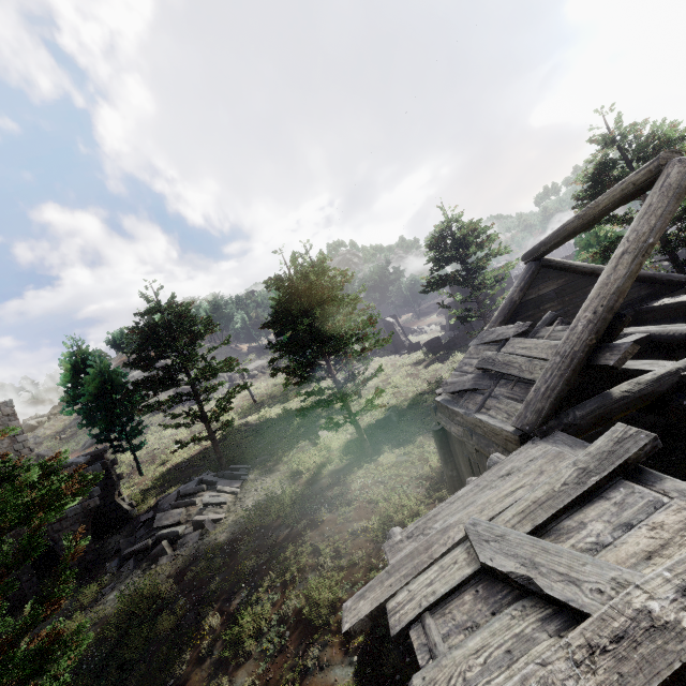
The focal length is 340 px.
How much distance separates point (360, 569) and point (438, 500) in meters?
3.48

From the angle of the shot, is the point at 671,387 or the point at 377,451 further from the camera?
the point at 377,451

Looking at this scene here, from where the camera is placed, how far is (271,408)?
30469mm

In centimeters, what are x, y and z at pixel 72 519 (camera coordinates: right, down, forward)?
(-1205, 785, 1527)

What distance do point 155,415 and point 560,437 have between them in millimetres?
48207

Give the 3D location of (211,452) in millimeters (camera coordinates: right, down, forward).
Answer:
(-9421, 7883, 24609)

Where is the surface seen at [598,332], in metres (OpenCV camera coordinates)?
(3.88, -0.15, 5.21)

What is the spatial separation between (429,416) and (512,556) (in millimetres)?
15383

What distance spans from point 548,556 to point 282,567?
9.53 metres

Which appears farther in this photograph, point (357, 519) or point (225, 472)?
point (225, 472)

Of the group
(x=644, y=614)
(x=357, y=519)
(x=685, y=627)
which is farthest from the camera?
(x=357, y=519)

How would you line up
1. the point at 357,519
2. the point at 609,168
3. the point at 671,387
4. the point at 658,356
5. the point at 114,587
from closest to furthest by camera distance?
1. the point at 671,387
2. the point at 658,356
3. the point at 357,519
4. the point at 114,587
5. the point at 609,168

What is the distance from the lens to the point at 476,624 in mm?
2959

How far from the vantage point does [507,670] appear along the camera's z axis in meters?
2.46

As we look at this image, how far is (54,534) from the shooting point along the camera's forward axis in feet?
50.0

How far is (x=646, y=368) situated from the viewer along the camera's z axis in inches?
221

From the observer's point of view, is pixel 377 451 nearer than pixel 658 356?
No

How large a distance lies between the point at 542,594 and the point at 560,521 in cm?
87

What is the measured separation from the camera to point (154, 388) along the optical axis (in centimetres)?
1848

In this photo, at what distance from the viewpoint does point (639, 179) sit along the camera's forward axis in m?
6.18

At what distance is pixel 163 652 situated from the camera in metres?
9.16

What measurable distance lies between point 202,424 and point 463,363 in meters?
29.8

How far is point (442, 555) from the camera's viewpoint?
12.8 ft
